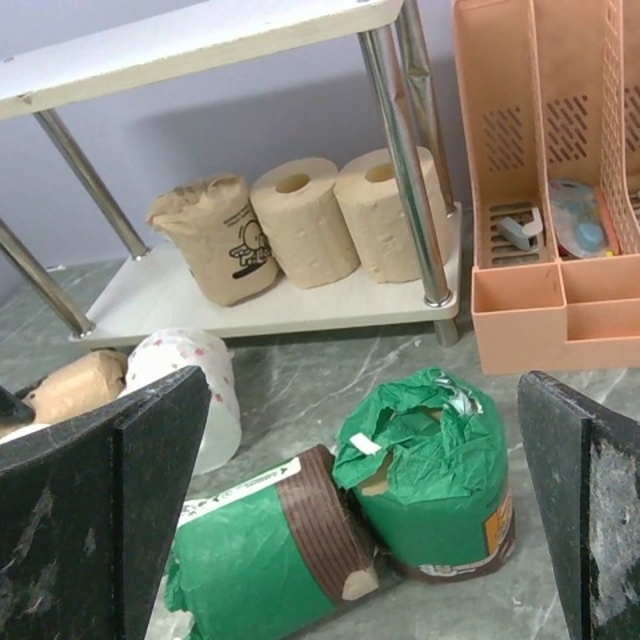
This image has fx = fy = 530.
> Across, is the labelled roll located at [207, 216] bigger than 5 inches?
No.
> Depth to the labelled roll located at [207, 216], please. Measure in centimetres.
54.4 centimetres.
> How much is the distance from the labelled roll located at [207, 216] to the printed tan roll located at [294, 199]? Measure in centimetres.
9.1 centimetres.
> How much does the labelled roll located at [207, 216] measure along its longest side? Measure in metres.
0.145 metres.
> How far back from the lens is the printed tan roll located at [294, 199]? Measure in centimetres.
55.5 centimetres.
